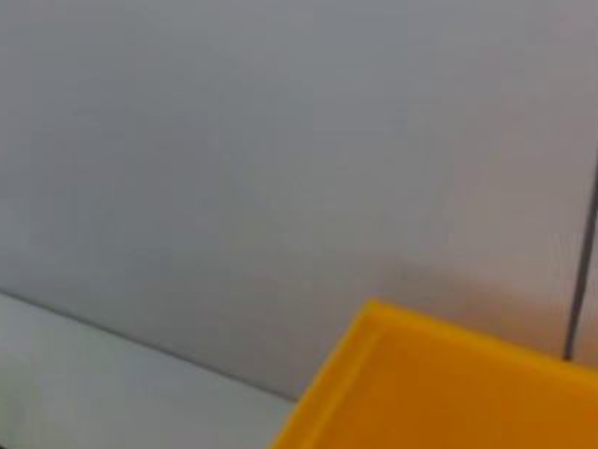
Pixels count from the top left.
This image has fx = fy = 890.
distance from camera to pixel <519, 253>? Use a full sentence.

The range from the camera to pixel <519, 253> is 34.6 centimeters.

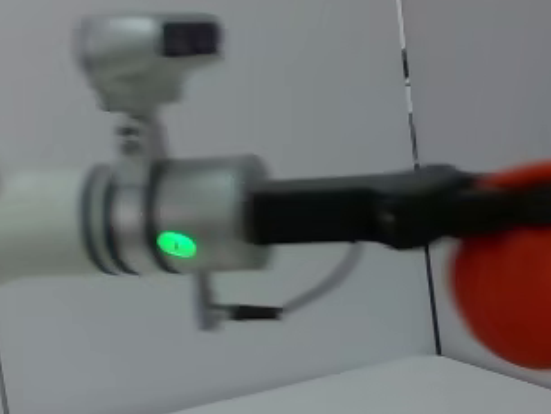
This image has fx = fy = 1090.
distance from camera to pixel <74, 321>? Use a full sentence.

The range from the camera to pixel <74, 321> is 91.0 centimeters.

